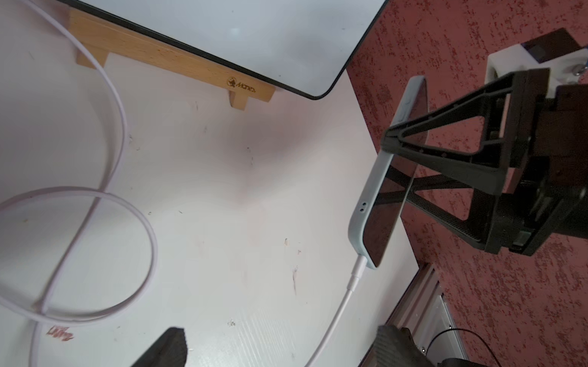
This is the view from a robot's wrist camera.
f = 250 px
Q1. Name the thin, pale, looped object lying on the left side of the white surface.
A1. It is a white cable.

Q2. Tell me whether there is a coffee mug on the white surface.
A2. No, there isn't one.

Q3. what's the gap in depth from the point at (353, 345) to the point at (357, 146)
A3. 152 millimeters

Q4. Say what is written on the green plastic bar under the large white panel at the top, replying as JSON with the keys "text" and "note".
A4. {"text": null, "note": "The bar under the white panel is light brown wood, not green plastic; it has small dark lettering that is too hard to read."}

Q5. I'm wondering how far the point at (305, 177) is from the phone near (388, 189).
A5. 201 millimeters

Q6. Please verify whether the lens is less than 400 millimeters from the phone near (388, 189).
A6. Yes

